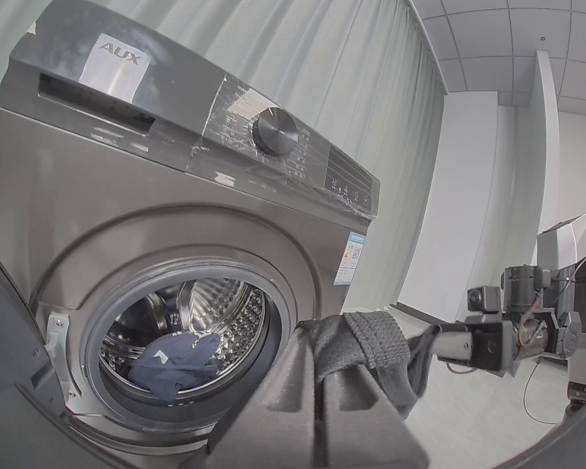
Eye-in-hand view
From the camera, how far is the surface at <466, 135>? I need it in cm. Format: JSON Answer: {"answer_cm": 184.9}
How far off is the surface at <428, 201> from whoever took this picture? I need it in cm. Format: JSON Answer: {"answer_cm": 207.1}
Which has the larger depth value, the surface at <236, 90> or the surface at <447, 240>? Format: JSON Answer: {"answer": "surface at <447, 240>"}
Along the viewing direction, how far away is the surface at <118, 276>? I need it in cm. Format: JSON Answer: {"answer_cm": 20.2}
